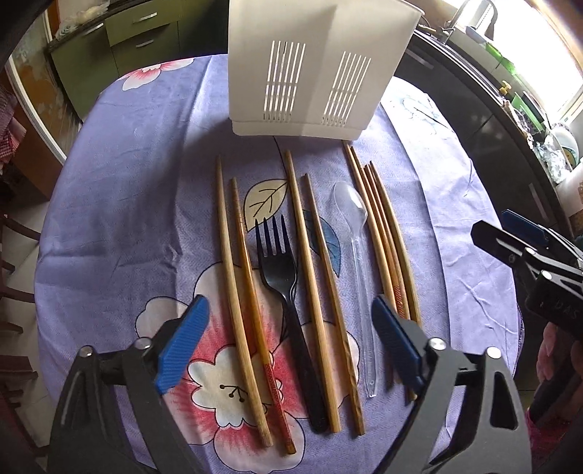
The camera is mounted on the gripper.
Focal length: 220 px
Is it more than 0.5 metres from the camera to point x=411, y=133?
no
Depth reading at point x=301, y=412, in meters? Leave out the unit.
0.127
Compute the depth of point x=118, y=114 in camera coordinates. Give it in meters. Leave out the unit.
0.190
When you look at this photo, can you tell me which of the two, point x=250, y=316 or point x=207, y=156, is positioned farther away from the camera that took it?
point x=207, y=156
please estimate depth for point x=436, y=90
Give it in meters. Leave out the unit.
0.490
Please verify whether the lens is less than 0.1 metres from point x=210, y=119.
no
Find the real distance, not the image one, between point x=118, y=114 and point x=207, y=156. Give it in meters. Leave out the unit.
0.167
